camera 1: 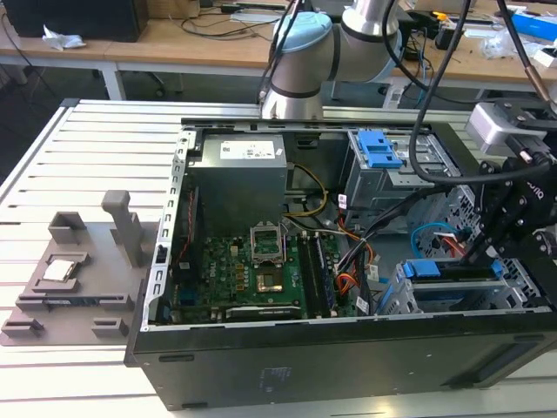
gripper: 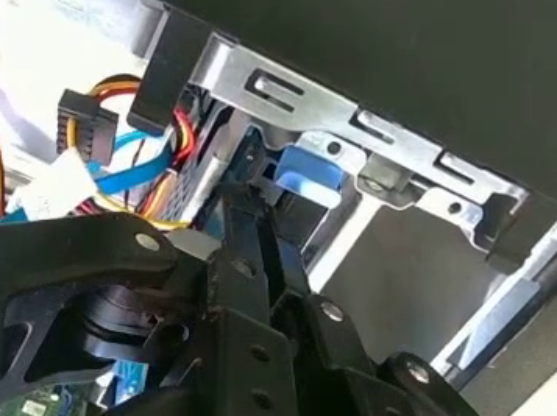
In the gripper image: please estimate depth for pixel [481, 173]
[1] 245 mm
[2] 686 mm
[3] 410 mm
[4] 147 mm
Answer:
4
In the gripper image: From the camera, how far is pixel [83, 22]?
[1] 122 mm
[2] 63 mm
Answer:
1
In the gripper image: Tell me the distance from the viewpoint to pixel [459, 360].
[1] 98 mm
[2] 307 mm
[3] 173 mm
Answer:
3
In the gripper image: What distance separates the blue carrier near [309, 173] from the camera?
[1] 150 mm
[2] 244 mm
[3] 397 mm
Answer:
1
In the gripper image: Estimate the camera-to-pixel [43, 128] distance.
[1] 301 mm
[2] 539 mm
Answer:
1
